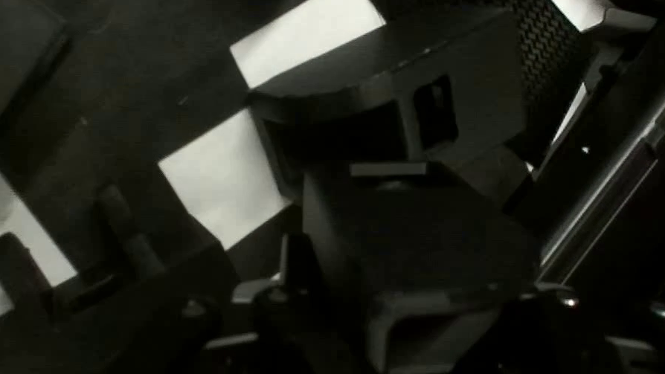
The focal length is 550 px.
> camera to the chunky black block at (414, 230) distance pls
12.4 cm
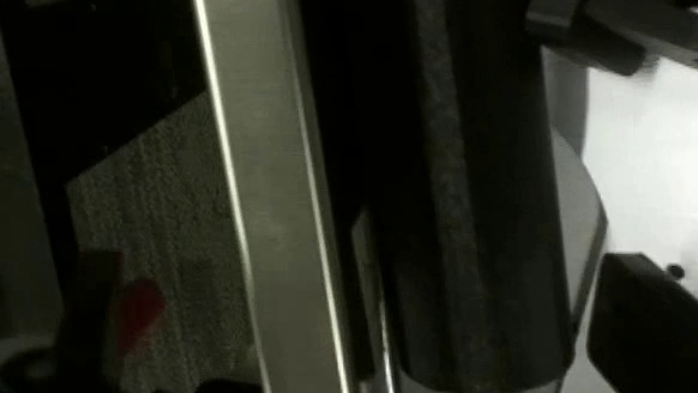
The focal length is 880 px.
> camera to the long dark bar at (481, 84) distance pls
18.1 cm
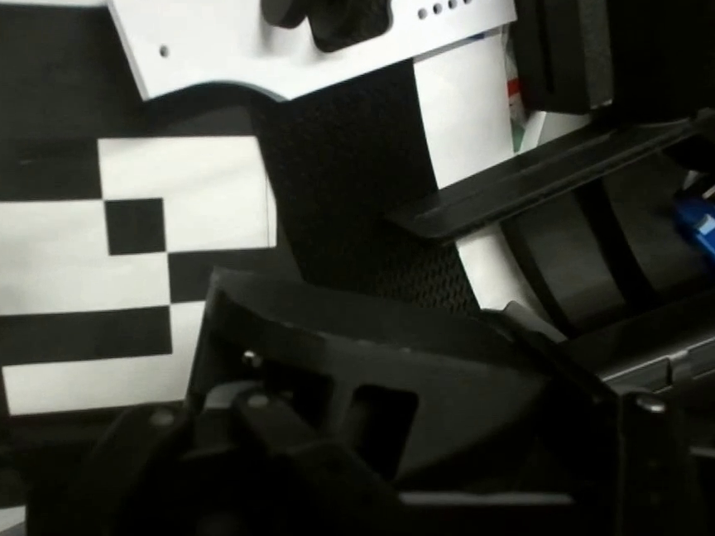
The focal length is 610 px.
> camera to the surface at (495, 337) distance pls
16.5 cm
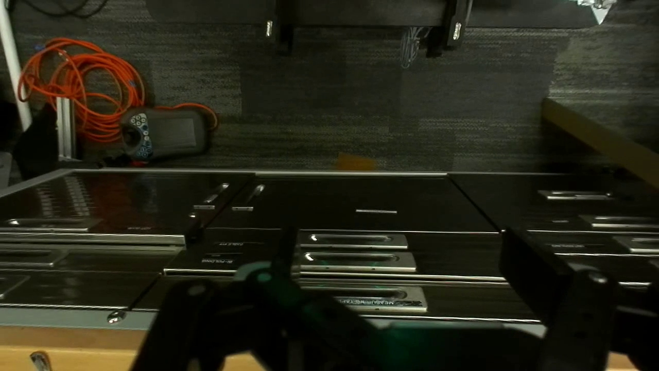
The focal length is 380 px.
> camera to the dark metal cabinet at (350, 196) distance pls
92.5 cm
